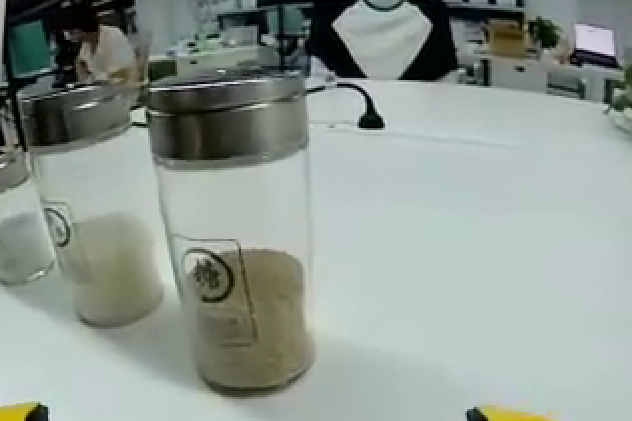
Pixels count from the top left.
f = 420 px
The breadth of the taller jar located at (228, 132) is about 4.8 cm.
